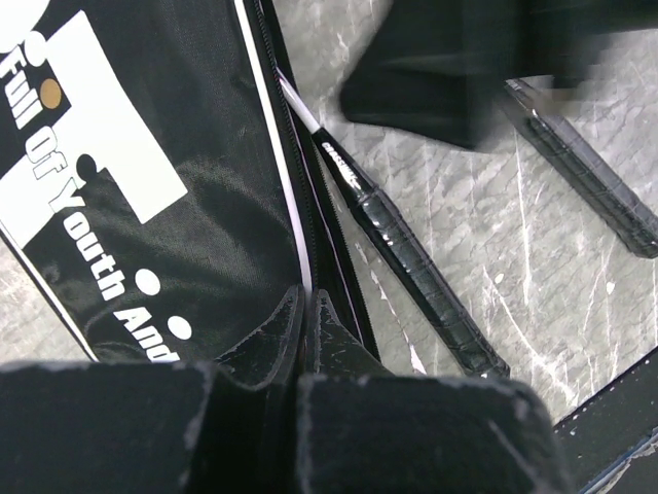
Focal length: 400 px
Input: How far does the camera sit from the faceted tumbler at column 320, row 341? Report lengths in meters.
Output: not visible
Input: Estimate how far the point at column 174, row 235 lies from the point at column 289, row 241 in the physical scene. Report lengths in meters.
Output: 0.054
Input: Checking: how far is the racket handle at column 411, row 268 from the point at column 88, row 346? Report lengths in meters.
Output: 0.186
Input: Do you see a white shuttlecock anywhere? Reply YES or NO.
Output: NO
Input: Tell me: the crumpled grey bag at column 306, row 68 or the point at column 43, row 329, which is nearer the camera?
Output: no crumpled grey bag visible
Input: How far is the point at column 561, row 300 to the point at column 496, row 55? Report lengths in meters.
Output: 0.251
